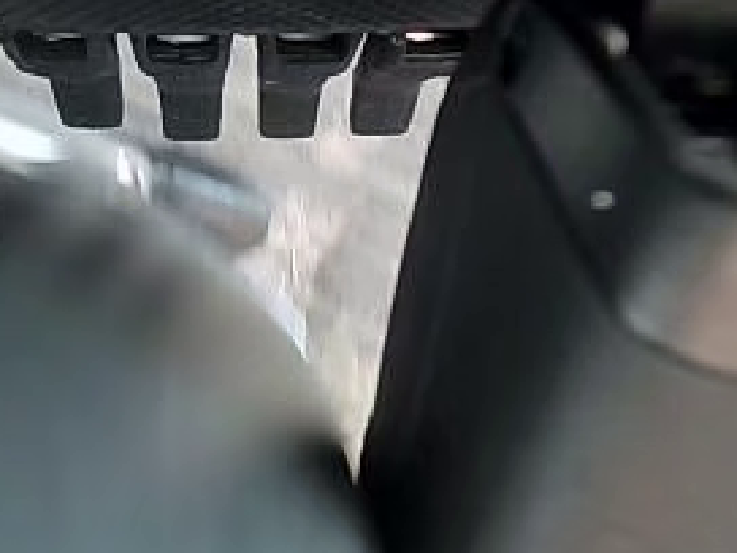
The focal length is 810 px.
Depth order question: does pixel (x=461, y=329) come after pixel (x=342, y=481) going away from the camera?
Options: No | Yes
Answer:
No
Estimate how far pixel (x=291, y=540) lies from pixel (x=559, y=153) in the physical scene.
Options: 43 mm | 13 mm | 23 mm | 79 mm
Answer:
43 mm
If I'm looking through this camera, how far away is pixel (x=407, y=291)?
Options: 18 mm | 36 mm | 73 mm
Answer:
73 mm
